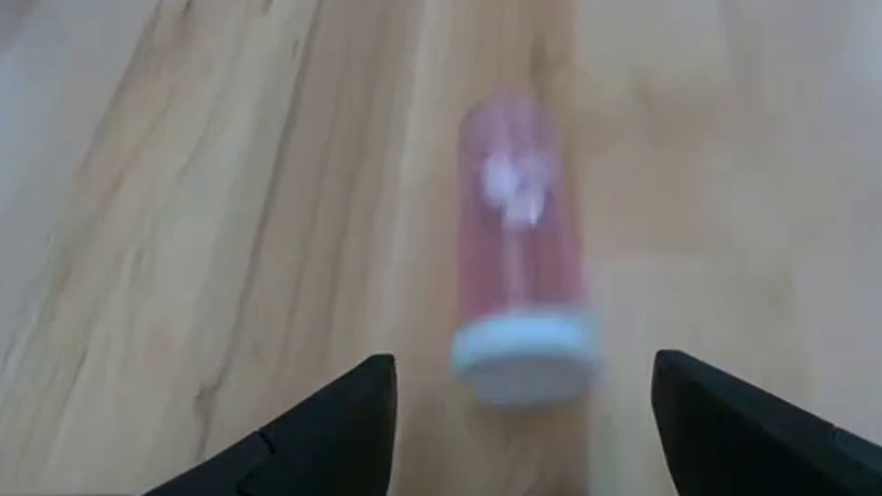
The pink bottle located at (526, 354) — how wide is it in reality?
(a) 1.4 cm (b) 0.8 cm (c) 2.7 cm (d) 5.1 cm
c

